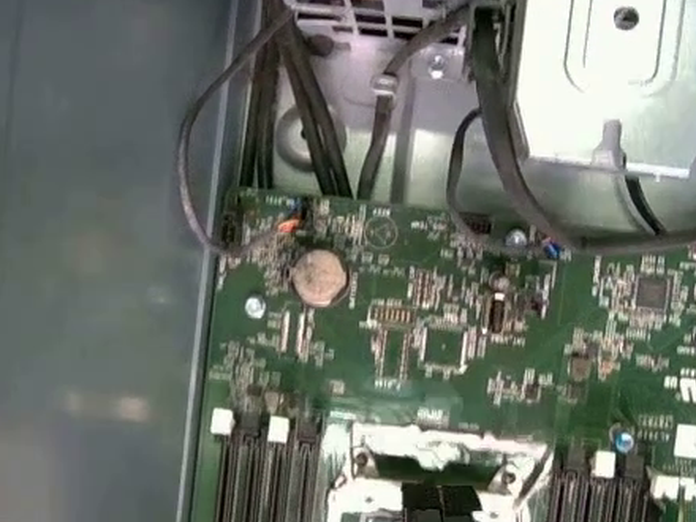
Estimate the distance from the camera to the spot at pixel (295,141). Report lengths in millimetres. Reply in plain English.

The spot at pixel (295,141) is at a depth of 254 mm.

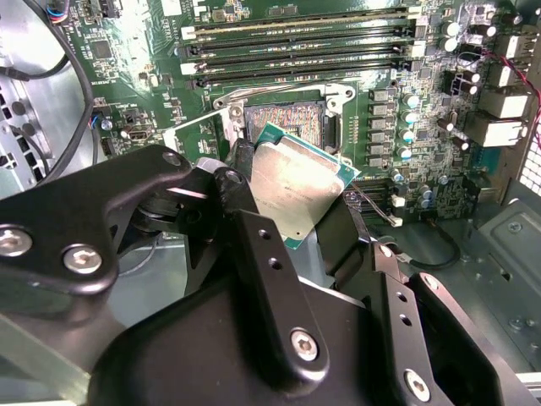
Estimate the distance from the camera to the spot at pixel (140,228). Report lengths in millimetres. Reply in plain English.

The spot at pixel (140,228) is at a depth of 110 mm.

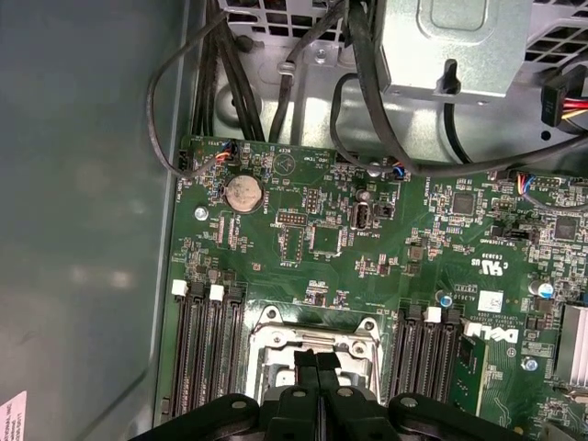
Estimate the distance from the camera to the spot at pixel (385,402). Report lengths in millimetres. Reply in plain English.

The spot at pixel (385,402) is at a depth of 207 mm.

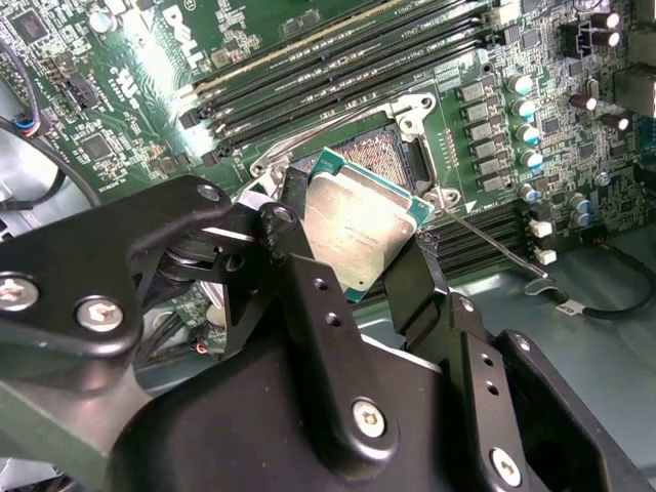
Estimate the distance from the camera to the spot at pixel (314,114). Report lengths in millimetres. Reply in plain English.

The spot at pixel (314,114) is at a depth of 204 mm.

